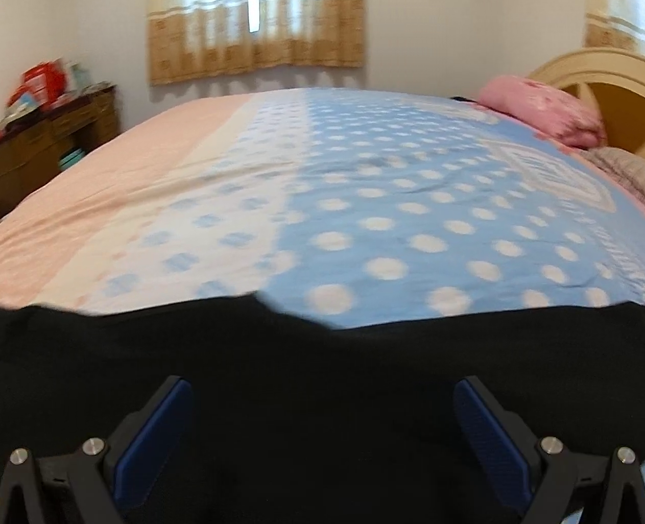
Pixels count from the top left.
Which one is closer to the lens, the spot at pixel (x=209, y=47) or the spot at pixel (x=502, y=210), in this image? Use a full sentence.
In this photo, of the spot at pixel (x=209, y=47) and the spot at pixel (x=502, y=210), the one closer to the camera is the spot at pixel (x=502, y=210).

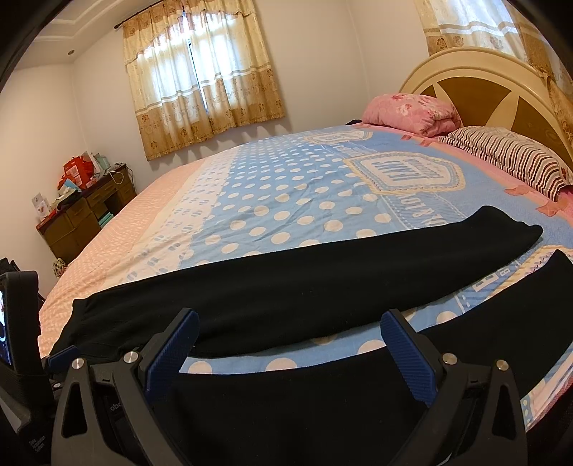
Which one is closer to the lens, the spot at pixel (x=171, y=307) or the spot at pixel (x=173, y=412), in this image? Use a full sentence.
In this photo, of the spot at pixel (x=171, y=307) and the spot at pixel (x=173, y=412), the one closer to the camera is the spot at pixel (x=173, y=412).

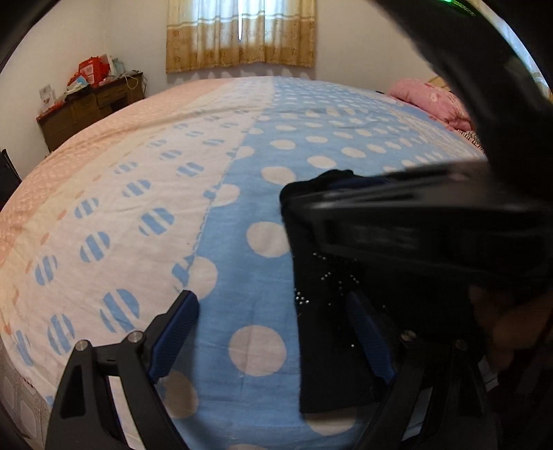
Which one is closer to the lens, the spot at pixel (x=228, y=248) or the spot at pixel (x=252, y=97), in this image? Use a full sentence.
In this photo, of the spot at pixel (x=228, y=248) and the spot at pixel (x=252, y=97), the one closer to the camera is the spot at pixel (x=228, y=248).

